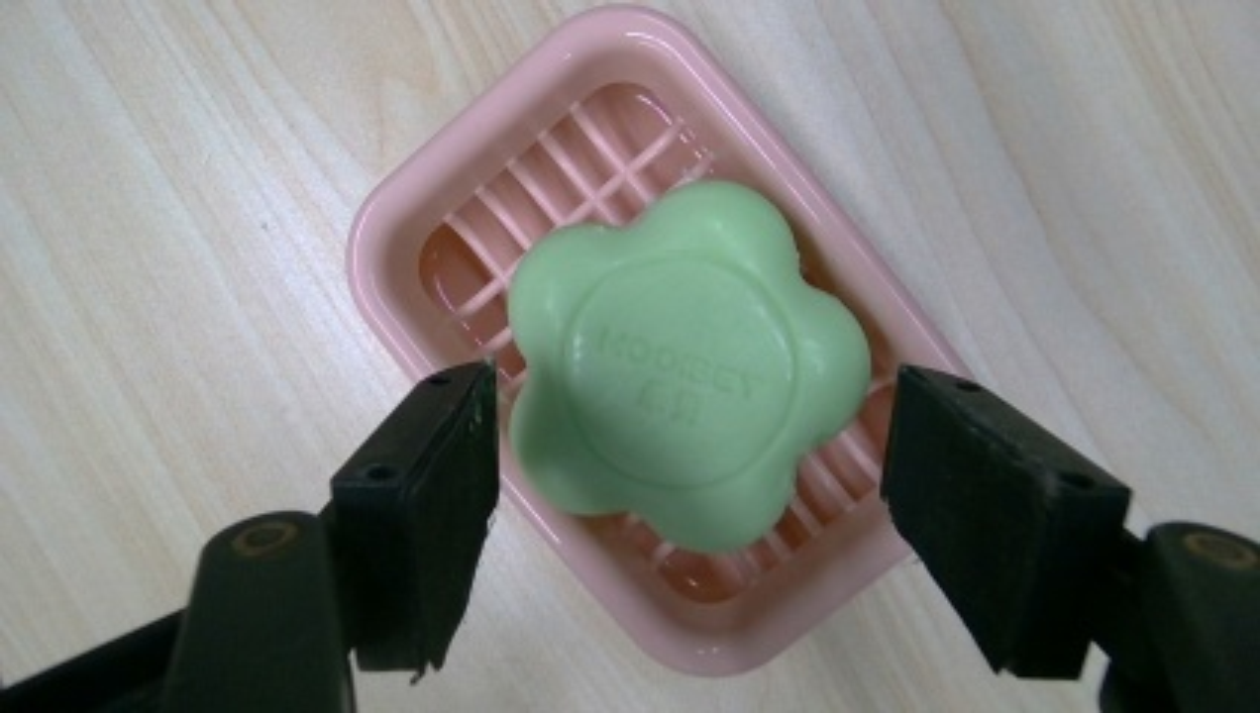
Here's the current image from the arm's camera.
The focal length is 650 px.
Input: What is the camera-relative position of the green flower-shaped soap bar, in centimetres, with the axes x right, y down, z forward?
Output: [1.1, 0.1, 10.7]
